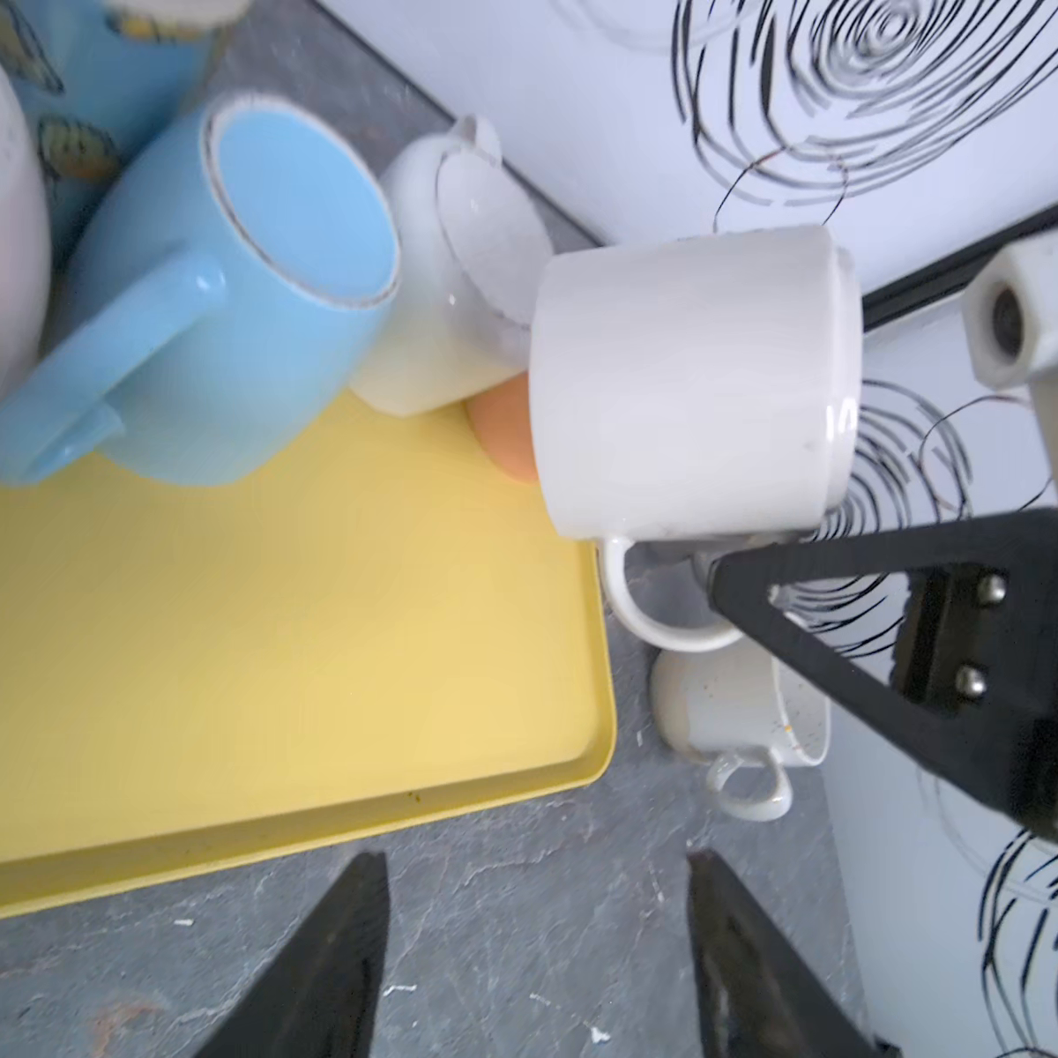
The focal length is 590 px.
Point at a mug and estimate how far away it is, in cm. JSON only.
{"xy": [230, 280], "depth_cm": 14.3}
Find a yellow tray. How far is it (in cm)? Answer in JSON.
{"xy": [89, 685], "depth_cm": 18.1}
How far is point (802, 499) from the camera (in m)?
0.152
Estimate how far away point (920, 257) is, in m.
0.639
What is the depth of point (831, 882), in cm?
57.6
